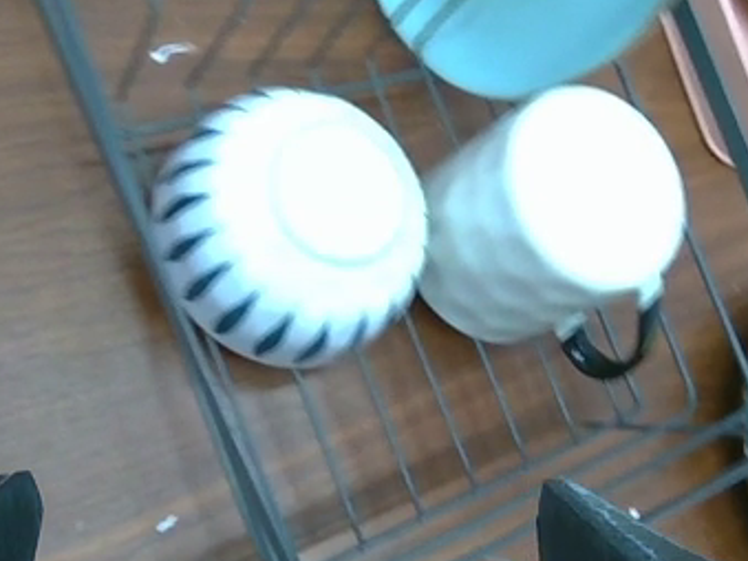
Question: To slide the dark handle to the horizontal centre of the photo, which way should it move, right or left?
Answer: Left.

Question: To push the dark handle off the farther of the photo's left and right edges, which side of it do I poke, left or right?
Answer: Right.

